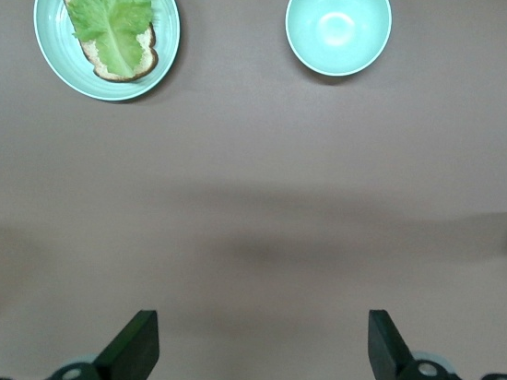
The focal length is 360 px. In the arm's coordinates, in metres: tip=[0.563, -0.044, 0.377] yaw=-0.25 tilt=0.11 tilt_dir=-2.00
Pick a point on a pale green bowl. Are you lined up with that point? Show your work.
Pale green bowl: at (337, 12)
Spot straight below the gripper: (285, 174)
Error right in the picture ≈ 0.078 m
Error up in the picture ≈ 0.225 m
Picture right, in the arm's axes = (cos(yaw), sin(yaw)) = (cos(-0.25), sin(-0.25)) = (0.969, -0.247)
Picture up, in the arm's axes = (-sin(yaw), cos(yaw)) = (0.247, 0.969)
Move = error right × picture right + error up × picture up = 0.078 × (0.969, -0.247) + 0.225 × (0.247, 0.969) = (0.131, 0.199) m
New position = tip + move = (0.563, -0.044) + (0.131, 0.199) = (0.694, 0.155) m
Length of the move = √(0.131² + 0.199²) = 0.238 m
Lined up (within 0.02 m)? 0.238 ≥ 0.02, so no
